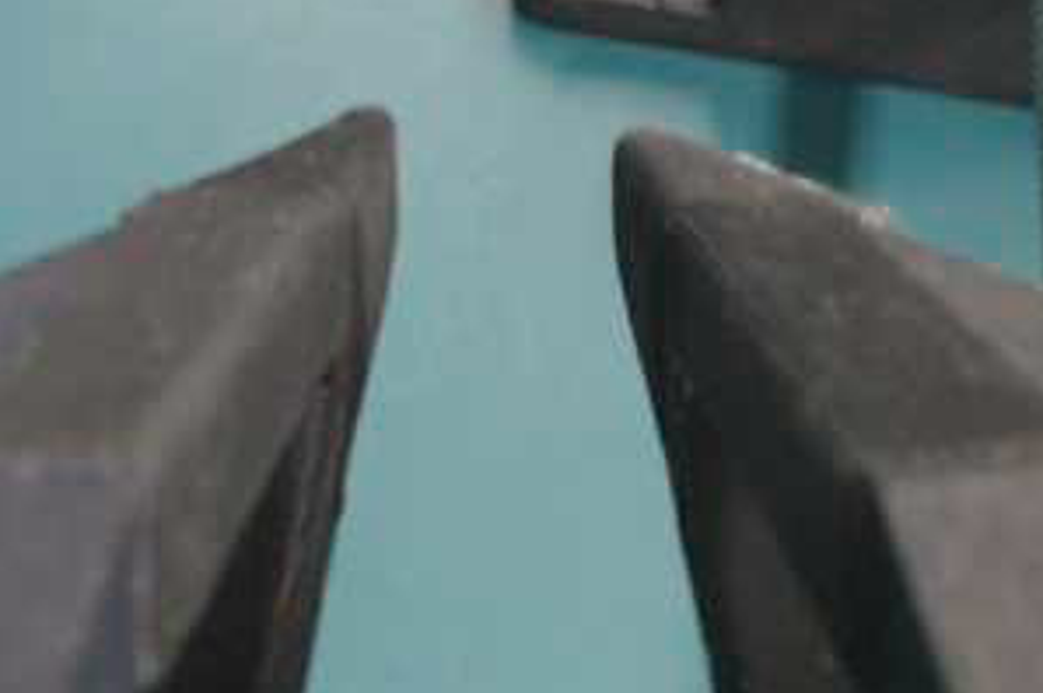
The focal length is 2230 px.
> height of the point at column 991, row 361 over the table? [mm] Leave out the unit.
214
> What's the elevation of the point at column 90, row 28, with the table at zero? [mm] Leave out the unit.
0
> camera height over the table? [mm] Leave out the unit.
278
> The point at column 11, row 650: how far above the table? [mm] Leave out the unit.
219
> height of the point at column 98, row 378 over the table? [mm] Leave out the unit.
210
